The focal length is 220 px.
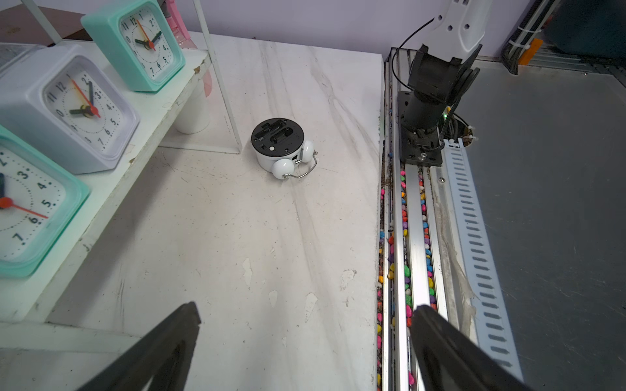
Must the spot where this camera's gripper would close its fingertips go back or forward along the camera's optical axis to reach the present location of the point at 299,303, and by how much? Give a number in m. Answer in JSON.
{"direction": "forward", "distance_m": 0.177}

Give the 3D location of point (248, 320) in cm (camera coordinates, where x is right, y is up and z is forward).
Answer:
(-7.1, -14.2, 26.1)

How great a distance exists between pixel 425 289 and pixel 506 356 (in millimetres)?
96

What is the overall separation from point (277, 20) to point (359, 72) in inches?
11.39

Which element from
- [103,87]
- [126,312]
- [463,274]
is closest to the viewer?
[103,87]

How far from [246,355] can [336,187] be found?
245mm

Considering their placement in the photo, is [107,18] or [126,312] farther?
[126,312]

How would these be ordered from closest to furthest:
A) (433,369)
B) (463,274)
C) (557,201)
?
(433,369)
(463,274)
(557,201)

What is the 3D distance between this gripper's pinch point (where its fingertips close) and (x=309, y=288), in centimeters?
19.7

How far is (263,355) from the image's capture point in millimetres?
244

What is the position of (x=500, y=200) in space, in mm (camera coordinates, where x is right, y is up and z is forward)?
(311, -12, 355)

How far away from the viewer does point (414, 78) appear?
340mm

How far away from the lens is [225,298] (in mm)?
274

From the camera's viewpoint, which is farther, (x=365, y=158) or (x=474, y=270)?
(x=365, y=158)

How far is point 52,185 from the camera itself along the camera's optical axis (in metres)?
0.139

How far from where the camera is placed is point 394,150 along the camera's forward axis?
0.415 metres

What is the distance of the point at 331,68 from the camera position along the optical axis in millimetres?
570

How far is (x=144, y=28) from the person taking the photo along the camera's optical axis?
20.6 centimetres

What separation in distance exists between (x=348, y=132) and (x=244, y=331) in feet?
1.174

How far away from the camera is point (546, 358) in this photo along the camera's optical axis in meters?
0.244

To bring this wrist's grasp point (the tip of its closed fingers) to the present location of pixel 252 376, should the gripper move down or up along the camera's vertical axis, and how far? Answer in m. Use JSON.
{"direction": "down", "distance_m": 0.133}

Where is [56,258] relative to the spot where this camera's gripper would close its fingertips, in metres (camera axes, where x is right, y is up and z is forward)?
(-0.152, 0.013, 0.037)

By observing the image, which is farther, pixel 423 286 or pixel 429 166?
pixel 429 166

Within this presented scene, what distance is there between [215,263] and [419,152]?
0.377m

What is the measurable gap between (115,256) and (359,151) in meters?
0.407

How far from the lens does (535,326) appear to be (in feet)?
0.854

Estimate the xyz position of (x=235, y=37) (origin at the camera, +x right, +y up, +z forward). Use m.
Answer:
(-0.214, 0.430, 0.652)
